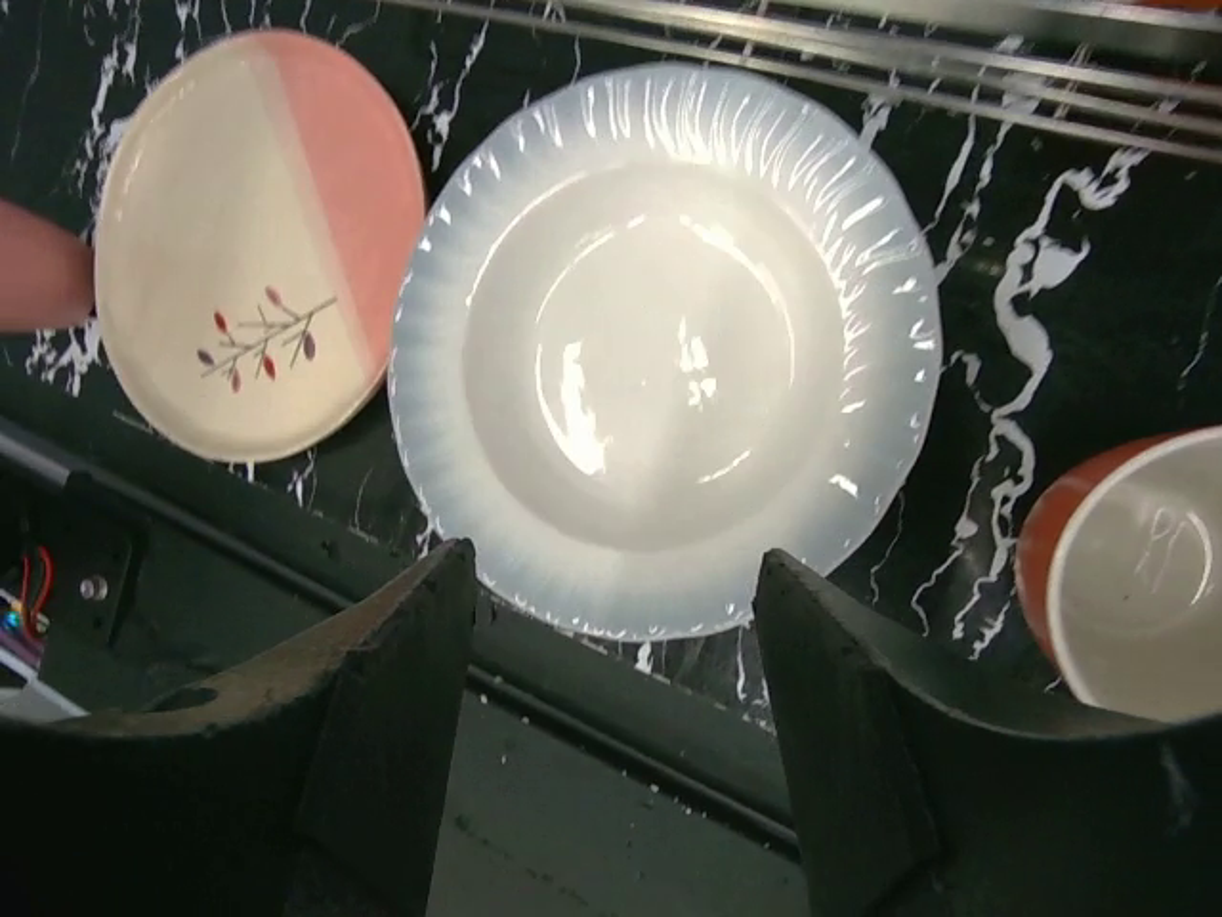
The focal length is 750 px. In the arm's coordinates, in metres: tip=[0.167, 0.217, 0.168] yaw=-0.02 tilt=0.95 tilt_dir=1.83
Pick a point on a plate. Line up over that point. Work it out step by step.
Plate: at (669, 352)
Where the gripper would land: (743, 529)
Error right in the image ≈ -0.030 m
Error up in the image ≈ 0.067 m
Image right, in the arm's axes = (cos(yaw), sin(yaw)) = (cos(-0.02), sin(-0.02)) = (1.000, -0.020)
Image up, in the arm's axes = (-sin(yaw), cos(yaw)) = (0.020, 1.000)
Move = error right · image right + error up · image up = -0.030 · (1.000, -0.020) + 0.067 · (0.020, 1.000) = (-0.029, 0.068) m
New position = tip + move = (0.167, 0.217) + (-0.029, 0.068) = (0.138, 0.285) m
Length of the move = √((-0.029)² + 0.068²) = 0.074 m
Lined up to begin with (within 0.02 m)? 0.074 ≥ 0.02, so no
